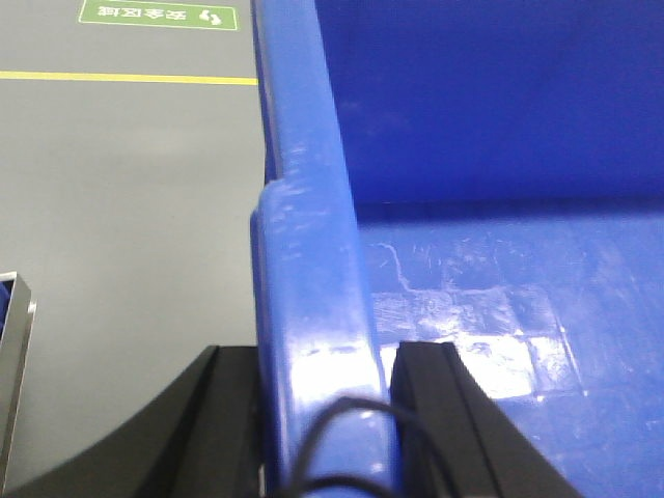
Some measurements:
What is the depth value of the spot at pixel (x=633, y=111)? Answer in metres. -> Depth: 0.297 metres.
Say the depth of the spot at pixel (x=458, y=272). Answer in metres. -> 0.304 metres from the camera.
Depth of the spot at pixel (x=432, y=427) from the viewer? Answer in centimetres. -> That's 7.9 centimetres.
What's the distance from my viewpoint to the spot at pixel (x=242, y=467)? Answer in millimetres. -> 75 millimetres from the camera.
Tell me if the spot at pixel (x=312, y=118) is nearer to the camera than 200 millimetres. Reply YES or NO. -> YES
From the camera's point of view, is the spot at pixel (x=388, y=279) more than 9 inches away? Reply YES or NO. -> YES
